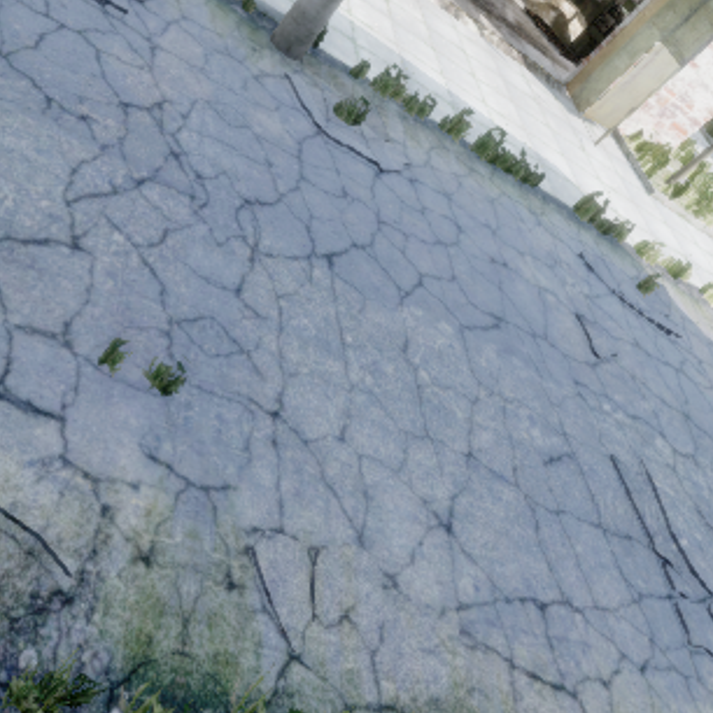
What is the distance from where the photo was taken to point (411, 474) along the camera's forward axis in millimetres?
5975

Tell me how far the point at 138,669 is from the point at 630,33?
16588 mm

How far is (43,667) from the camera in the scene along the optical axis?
11.4 feet

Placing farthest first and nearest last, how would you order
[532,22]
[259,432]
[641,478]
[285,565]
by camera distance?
[532,22] → [641,478] → [259,432] → [285,565]

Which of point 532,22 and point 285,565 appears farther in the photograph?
point 532,22

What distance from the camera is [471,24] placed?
1590 cm

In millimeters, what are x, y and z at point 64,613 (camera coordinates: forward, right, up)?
(3653, -1445, -1241)

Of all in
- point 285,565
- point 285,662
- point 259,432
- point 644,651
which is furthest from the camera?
point 644,651

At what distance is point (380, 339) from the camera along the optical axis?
6.78 meters

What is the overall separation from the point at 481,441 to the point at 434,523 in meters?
1.25

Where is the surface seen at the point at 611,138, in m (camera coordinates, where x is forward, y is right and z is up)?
(17.51, 5.77, 5.10)

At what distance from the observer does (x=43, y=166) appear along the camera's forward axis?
522 centimetres

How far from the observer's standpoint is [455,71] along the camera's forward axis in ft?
43.4

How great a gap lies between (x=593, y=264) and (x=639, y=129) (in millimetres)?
8998

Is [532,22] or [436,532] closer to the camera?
[436,532]

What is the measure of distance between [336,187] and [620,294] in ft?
17.8

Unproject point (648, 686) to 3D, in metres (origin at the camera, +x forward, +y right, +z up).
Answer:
(6.38, 2.19, -2.49)

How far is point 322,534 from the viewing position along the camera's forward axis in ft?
16.5

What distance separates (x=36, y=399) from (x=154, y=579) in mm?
1207

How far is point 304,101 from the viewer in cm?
845

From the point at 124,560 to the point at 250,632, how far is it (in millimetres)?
824

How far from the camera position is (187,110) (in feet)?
22.7

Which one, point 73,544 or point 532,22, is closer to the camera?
point 73,544
